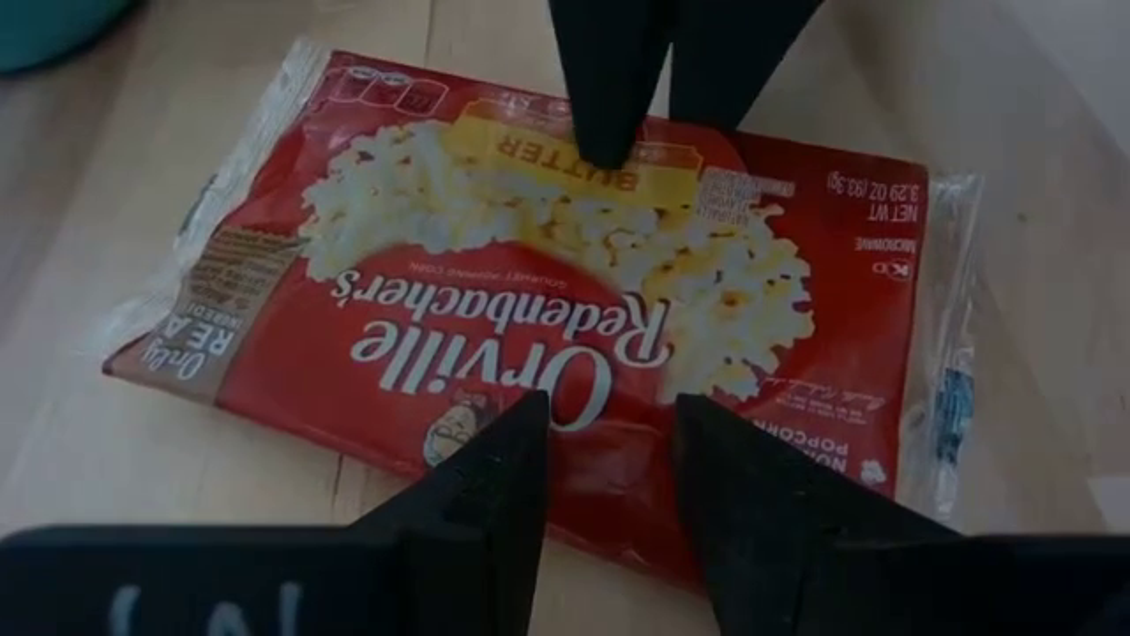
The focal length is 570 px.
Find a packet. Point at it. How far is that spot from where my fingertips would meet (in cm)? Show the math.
Where the fingertips would meet: at (622, 423), depth: about 11.0 cm
Packet: at (426, 271), depth: about 12.1 cm
Forward = object depth - fingertip depth = 12.1 - 11.0 = 1.1 cm
Right of the fingertips: about -4.0 cm
Down from the fingertips: about -3.0 cm
Total distance = sqrt(forward^2 + right^2 + down^2) = sqrt(1.1^2 + (-4.0)^2 + (-3.0)^2) = 5.1 cm
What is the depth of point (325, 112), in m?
0.14
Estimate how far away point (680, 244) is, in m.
0.12
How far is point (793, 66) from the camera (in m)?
0.15
